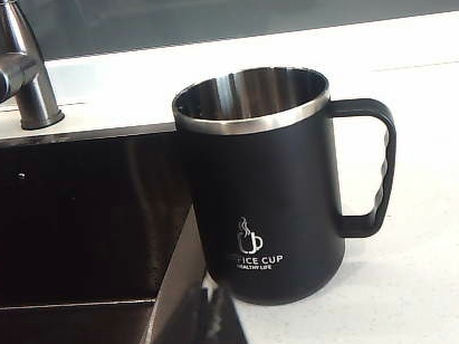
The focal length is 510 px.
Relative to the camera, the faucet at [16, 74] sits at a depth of 53.1 cm.
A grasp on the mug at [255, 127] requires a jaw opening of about 10.8 cm.
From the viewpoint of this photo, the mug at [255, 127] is 23.1 cm away.
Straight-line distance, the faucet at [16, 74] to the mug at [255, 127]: 39.4 cm.
